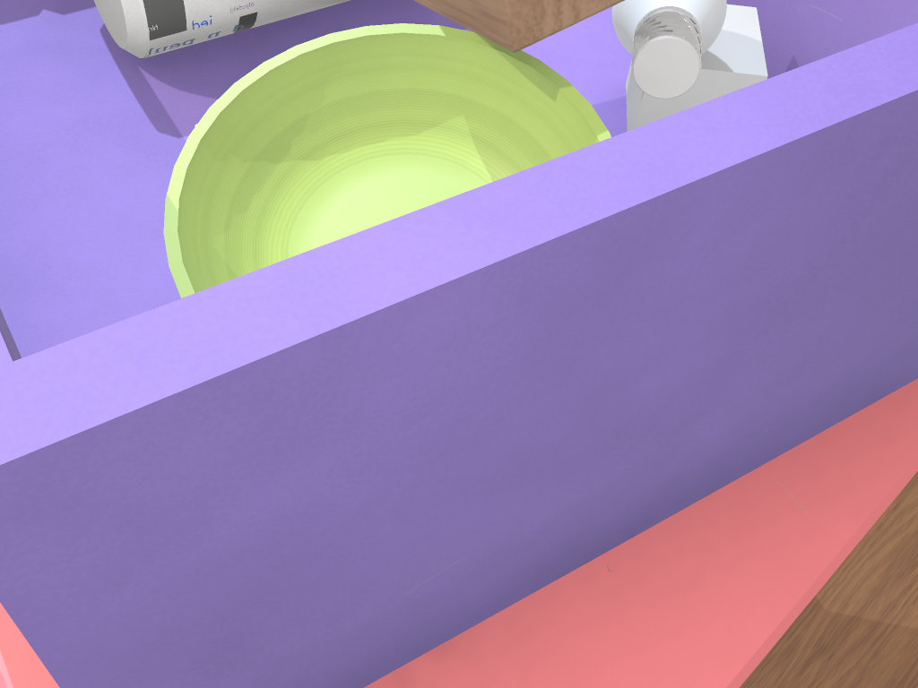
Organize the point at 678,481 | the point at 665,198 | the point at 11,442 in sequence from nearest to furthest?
the point at 11,442, the point at 665,198, the point at 678,481

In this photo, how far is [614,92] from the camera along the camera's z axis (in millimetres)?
323

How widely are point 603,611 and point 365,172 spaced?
11.8cm

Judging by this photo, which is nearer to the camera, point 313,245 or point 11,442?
point 11,442

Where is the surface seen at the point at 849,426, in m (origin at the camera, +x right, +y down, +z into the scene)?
(0.098, 0.021, 0.257)

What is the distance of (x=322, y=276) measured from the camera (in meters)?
0.115

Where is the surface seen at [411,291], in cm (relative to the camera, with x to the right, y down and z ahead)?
(-0.5, -0.6, 11.4)

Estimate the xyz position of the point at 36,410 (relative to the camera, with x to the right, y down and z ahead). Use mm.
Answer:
(-42, 7, 101)

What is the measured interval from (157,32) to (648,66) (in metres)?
0.142

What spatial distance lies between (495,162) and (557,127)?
0.061ft

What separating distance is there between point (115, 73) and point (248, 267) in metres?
0.116

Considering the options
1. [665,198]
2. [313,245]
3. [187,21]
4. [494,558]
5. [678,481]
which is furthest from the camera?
[187,21]

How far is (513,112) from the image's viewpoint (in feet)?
0.806

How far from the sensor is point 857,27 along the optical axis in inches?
11.41

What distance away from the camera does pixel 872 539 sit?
122.1 cm

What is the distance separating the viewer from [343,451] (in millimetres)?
131

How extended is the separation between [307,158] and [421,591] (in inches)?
4.54

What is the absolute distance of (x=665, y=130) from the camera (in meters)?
0.134

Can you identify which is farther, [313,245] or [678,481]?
[313,245]

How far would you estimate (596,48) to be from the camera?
0.336m

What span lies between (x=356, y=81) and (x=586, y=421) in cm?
12.1

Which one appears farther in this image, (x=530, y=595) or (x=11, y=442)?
(x=530, y=595)

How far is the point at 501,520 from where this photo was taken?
0.588 feet
